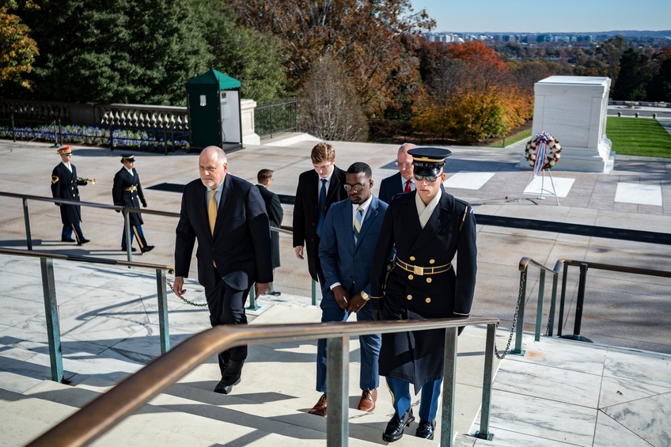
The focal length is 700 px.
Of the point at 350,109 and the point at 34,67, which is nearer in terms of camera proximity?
the point at 34,67

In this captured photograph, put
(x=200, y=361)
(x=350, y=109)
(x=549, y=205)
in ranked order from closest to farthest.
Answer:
(x=200, y=361) → (x=549, y=205) → (x=350, y=109)

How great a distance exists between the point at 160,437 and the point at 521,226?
10.4m

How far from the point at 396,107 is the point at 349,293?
45289 mm

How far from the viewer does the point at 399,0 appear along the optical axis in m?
41.8

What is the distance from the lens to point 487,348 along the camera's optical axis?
451 cm

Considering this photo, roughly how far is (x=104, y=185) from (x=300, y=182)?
11200mm

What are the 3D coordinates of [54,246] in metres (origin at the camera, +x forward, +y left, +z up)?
(11.49, 4.57, -0.37)

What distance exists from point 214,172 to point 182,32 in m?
25.6

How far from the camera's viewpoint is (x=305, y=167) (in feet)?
61.0

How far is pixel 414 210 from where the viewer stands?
4.70 meters

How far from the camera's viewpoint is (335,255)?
206 inches

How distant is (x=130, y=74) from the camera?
91.5ft

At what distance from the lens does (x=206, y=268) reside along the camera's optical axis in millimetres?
5400

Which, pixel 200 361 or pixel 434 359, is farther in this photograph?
pixel 434 359

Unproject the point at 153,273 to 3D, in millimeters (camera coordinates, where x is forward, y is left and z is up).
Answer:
(9314, 2408, -662)

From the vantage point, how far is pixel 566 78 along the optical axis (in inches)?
789

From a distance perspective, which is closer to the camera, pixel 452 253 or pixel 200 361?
pixel 200 361

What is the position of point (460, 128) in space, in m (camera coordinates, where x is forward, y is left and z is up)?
(35.93, -6.52, 4.93)

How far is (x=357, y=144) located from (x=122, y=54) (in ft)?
35.3

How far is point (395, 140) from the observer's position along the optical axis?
41.9 meters

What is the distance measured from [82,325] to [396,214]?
139 inches

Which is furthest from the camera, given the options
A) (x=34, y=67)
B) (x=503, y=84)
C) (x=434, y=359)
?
(x=503, y=84)
